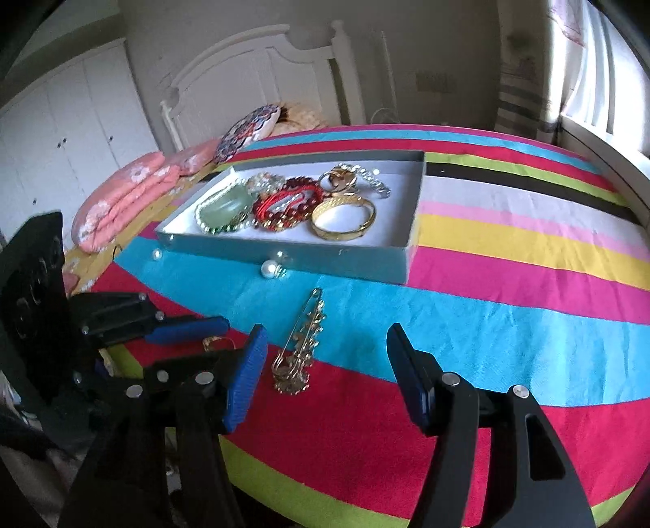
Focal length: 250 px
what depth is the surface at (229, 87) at It's about 43.6 inches away.
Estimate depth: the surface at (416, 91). Roughly 32.6 inches.
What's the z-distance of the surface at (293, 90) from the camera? Close to 40.2 inches.
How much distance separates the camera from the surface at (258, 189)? It's roughly 11.0 inches from the lens.
